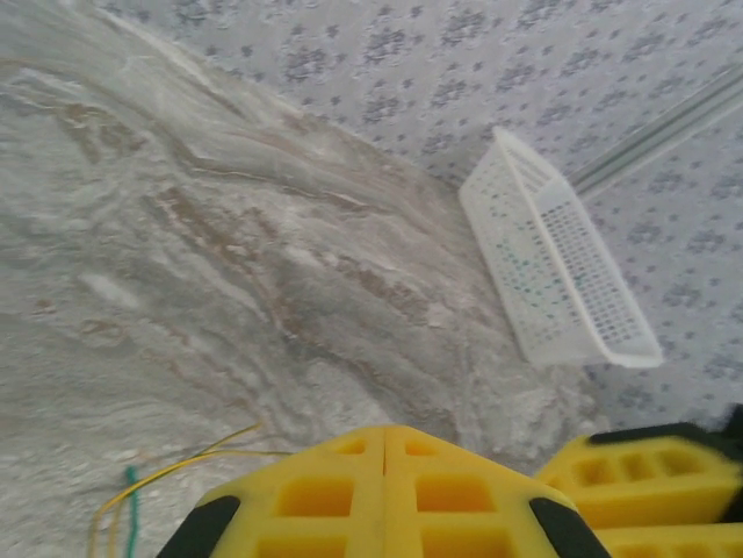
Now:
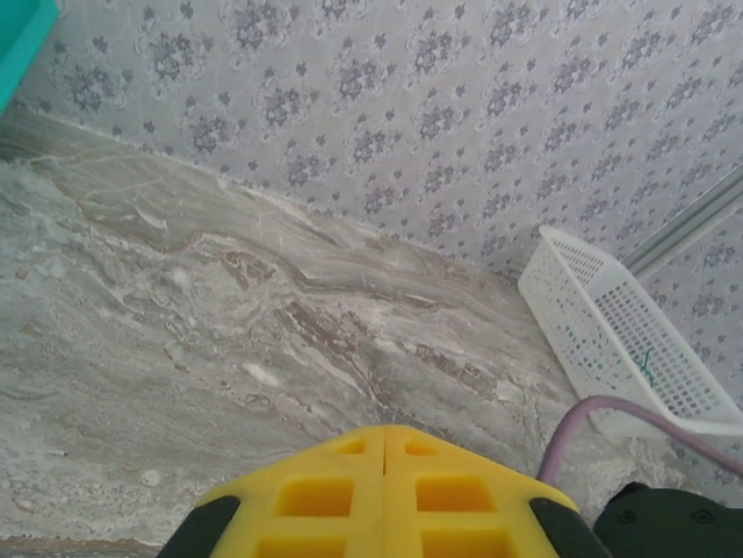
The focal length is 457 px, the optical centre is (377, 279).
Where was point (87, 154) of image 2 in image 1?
out of view
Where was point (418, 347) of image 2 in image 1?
[341, 259]
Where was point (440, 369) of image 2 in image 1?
[366, 288]
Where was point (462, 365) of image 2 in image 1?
[391, 284]
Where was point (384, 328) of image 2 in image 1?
[300, 233]
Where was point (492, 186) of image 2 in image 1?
[448, 67]
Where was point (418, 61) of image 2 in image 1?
out of view
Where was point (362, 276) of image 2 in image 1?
[276, 162]
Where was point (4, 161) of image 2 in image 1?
out of view
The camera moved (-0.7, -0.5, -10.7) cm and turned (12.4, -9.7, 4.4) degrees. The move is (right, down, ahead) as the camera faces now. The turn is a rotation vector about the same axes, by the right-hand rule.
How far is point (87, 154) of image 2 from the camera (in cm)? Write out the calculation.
Same point in image 1: out of view, so can't triangulate
Depth by eye ≈ 42.8 cm
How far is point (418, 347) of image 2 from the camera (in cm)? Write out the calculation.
Same point in image 1: (341, 259)
Lens distortion: small
Without the rotation = (341, 259) rotated by (-12.4, 9.7, -4.4) degrees = (421, 359)
Parallax in y = 359 − 347 = 12 px
Pixels from centre = 359 − 279 = 80 px
Depth = (focal length × move down − pixels from centre × move ahead) / parallax = (457 × (-0.5) − 80 × (-10.7)) / 12 = (-228.5 − (-856)) / 12 = 627.5 / 12 = 52.3 cm
